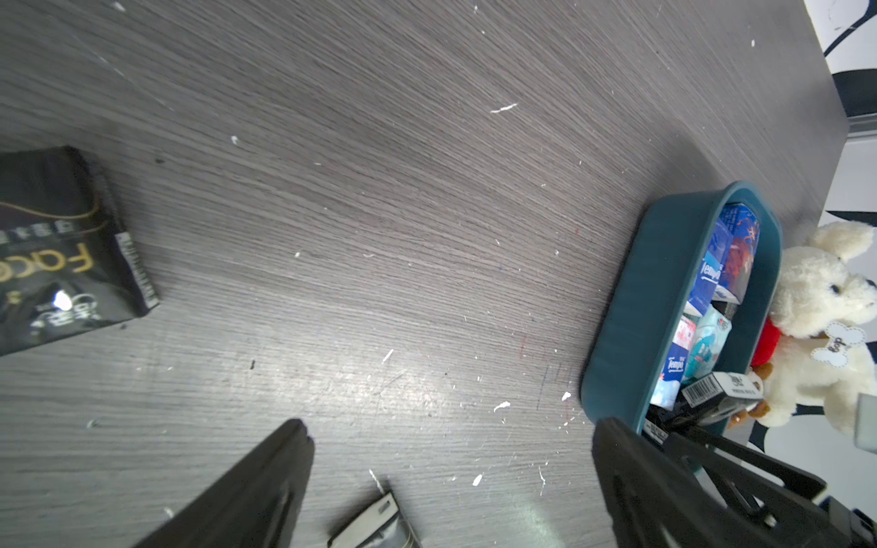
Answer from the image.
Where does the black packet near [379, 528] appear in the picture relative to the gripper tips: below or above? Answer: Below.
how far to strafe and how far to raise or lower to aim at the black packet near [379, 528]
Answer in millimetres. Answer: 42 mm to the left, 137 mm down.
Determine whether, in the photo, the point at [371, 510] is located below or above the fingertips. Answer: Below.
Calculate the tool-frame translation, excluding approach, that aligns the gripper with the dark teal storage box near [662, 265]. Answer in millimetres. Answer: 178 mm to the right, 26 mm down.
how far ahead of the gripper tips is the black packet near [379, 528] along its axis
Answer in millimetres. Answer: 39 mm.
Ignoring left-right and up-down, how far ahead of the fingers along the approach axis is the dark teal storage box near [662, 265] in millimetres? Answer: 161 mm.
